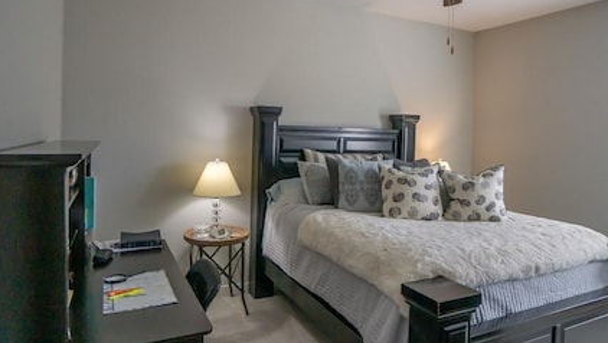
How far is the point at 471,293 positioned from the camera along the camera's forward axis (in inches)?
67.2

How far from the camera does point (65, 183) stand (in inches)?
46.2

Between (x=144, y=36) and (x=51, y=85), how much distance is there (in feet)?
3.27

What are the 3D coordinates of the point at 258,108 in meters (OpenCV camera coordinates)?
(-0.38, -0.54, 3.46)

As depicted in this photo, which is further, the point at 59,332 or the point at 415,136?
the point at 415,136

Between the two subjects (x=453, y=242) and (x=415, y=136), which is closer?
(x=453, y=242)

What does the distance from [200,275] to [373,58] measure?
3070 mm

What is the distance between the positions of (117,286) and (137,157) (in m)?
1.80

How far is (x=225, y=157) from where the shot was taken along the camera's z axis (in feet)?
11.8

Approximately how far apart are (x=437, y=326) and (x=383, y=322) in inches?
14.0

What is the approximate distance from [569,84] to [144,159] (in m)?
3.88

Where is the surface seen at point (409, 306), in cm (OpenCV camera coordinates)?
(45, 57, 178)

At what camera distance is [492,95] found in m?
4.61

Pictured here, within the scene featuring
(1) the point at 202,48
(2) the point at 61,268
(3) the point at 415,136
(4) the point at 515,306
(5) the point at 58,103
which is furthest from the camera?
(3) the point at 415,136

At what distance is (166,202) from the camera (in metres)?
3.42

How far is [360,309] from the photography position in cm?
213

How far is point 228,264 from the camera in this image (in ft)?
11.7

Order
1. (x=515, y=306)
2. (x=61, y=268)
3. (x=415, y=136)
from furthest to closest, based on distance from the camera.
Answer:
(x=415, y=136) > (x=515, y=306) > (x=61, y=268)

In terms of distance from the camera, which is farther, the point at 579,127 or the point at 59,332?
the point at 579,127

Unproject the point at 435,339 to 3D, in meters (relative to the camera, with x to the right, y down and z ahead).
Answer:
(0.52, 0.66, 1.66)

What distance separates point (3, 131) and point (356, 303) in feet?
5.53

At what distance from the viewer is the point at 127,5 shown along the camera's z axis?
3.17 meters

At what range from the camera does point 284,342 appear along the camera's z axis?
284 cm
